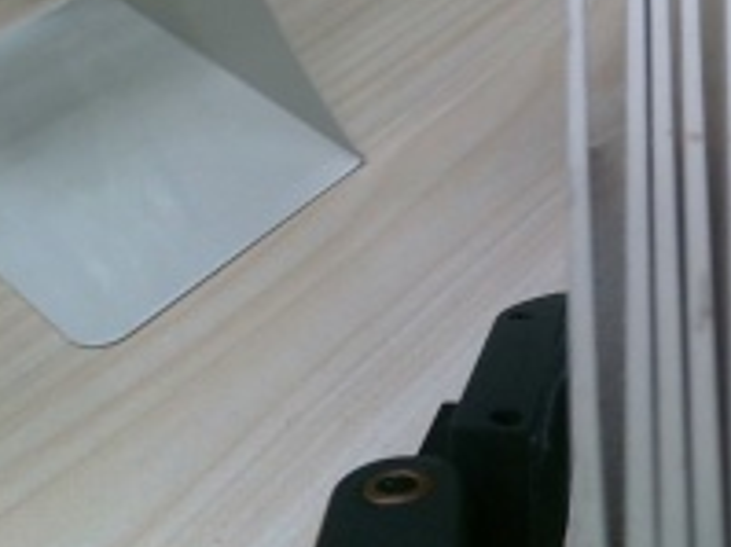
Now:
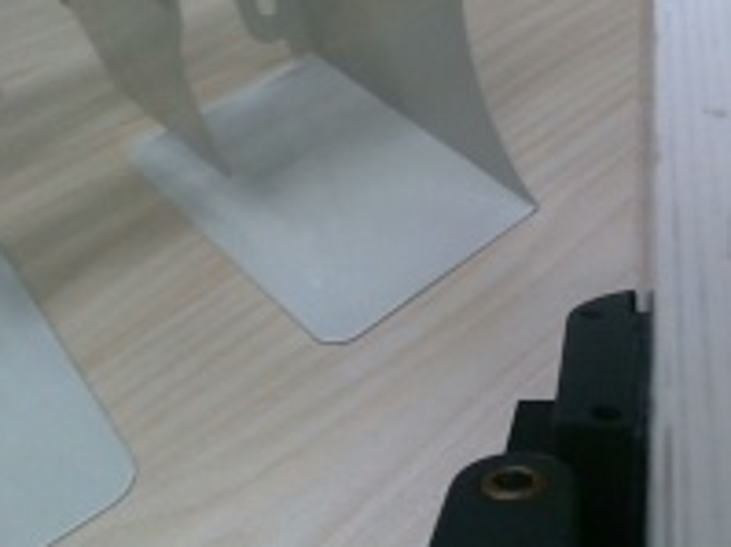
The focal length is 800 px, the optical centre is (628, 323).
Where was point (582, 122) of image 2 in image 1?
[423, 54]
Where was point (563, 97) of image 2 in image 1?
[402, 24]
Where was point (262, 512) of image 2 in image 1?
out of view
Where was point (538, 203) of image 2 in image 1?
[364, 156]
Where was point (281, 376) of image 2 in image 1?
[23, 394]
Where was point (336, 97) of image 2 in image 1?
[119, 35]
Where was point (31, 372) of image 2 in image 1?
out of view
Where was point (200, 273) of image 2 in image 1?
out of view
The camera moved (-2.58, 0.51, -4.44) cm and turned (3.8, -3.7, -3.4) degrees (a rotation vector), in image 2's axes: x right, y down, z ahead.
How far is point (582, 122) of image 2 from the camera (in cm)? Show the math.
Same point in image 1: (423, 54)
Lens distortion: small
Without the rotation = (423, 54) rotated by (-3.8, 3.7, 3.4) degrees = (495, 105)
Parallax in x = 495 − 582 = -87 px
Pixels from centre = 495 − 628 = -133 px
Depth = (focal length × move right − pixels from centre × move ahead) ÷ parallax = (800 × (-2.58) − (-133) × (-4.44)) ÷ (-87) = (-2064 − 590.52) ÷ (-87) = -2654.52 ÷ (-87) = 30.5 cm
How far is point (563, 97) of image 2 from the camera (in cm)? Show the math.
Same point in image 1: (402, 24)
Lens distortion: small
Without the rotation = (402, 24) rotated by (-3.8, 3.7, 3.4) degrees = (477, 76)
Parallax in x = 477 − 563 = -86 px
Pixels from centre = 477 − 628 = -151 px
Depth = (focal length × move right − pixels from centre × move ahead) ÷ parallax = (800 × (-2.58) − (-151) × (-4.44)) ÷ (-86) = (-2064 − 670.44) ÷ (-86) = -2734.44 ÷ (-86) = 31.8 cm
